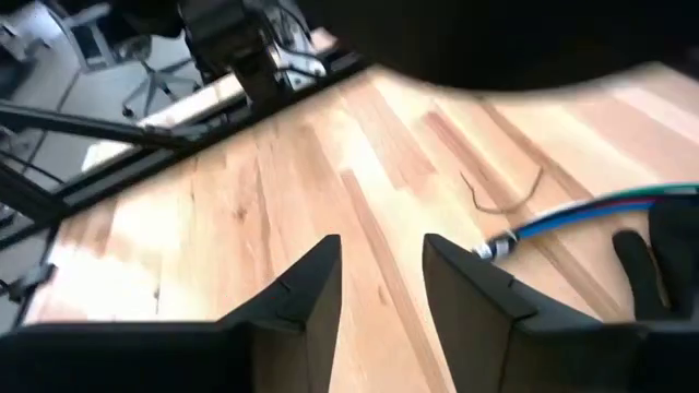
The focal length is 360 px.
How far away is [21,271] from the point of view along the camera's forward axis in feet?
1.542

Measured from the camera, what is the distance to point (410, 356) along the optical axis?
246mm

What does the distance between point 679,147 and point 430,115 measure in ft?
0.689

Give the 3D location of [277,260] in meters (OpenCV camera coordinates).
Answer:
(-0.066, 0.063, 0.337)

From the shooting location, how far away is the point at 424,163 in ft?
1.147

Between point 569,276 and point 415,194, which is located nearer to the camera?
point 569,276

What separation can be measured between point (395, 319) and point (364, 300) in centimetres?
3.0

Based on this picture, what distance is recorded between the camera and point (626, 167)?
276mm

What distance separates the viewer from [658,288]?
0.206 meters

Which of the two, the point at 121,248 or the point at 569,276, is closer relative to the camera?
the point at 569,276

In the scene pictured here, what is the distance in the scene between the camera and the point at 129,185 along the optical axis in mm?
505

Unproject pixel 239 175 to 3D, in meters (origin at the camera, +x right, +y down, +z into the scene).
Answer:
(-0.134, -0.024, 0.439)

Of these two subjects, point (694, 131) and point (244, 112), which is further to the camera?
point (244, 112)

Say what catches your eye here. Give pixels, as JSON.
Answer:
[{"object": "thin wire", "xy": [504, 211]}]

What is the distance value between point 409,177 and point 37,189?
0.510 meters

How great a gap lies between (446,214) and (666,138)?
0.601ft

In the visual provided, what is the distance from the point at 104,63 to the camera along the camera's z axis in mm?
2095

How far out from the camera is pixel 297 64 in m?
0.504
